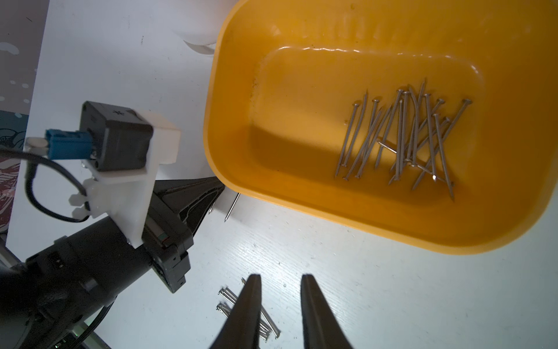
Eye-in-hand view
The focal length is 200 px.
Q: Report the nail at pixel (355, 104)'s offset above or below the gripper's aim line in the gripper frame.
[A] 5.7 cm up
[B] 5.7 cm down
A: [A]
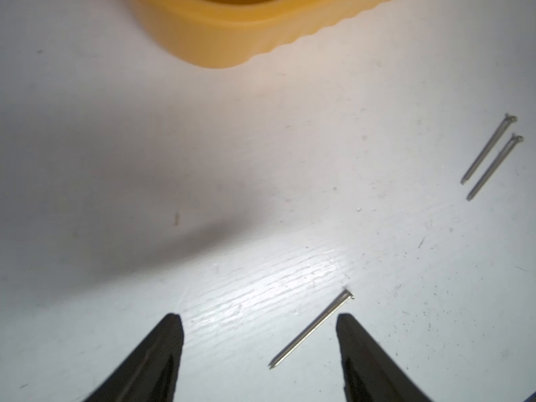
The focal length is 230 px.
Q: Report the nail at pixel (510, 119)'s offset above or below the gripper's aim line in the gripper frame.
[A] 5.3 cm down
[B] 5.3 cm up
A: [B]
